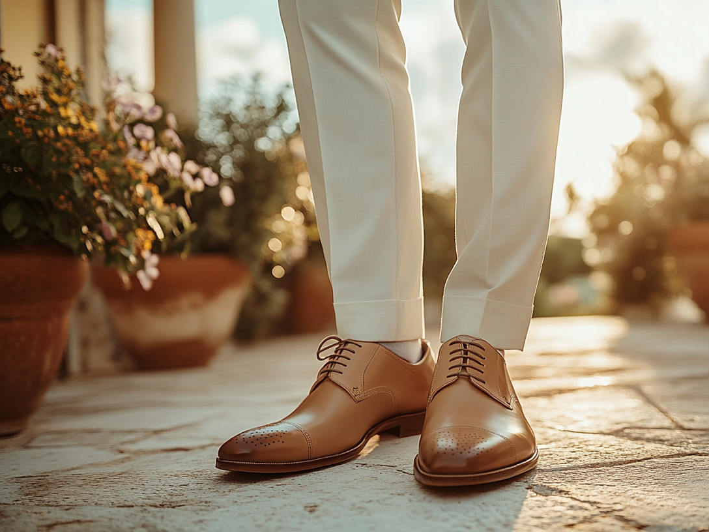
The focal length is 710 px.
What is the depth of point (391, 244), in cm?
82.6
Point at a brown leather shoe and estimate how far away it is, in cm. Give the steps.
Pixel: (338, 411)
Edge pixels: (219, 467), (433, 361)
Size in pixels = √((433 - 219)² + (467 - 361)²) = 239 px
True size ≈ 27.1 cm
Depth = focal length · true size / size in pixels = 710 · 27.1 / 239 = 80.5 cm
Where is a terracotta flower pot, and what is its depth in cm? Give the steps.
Pixel: (177, 310)
Edge pixels: (114, 328), (249, 285)
Size in pixels = √((249 - 114)² + (328 - 285)²) = 142 px
True size ≈ 32.6 cm
Depth = focal length · true size / size in pixels = 710 · 32.6 / 142 = 163.0 cm
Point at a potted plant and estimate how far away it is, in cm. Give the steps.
Pixel: (178, 261)
Edge pixels: (150, 96), (188, 367)
Size in pixels = √((188 - 150)² + (367 - 96)²) = 274 px
True size ≈ 61.9 cm
Depth = focal length · true size / size in pixels = 710 · 61.9 / 274 = 160.4 cm
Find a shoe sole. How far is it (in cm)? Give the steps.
Pixel: (315, 463)
Edge pixels: (219, 469), (421, 425)
Size in pixels = √((421 - 219)² + (469 - 425)²) = 207 px
True size ≈ 23.2 cm
Depth = focal length · true size / size in pixels = 710 · 23.2 / 207 = 79.6 cm
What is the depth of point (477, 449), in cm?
70.5
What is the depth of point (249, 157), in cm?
181.8
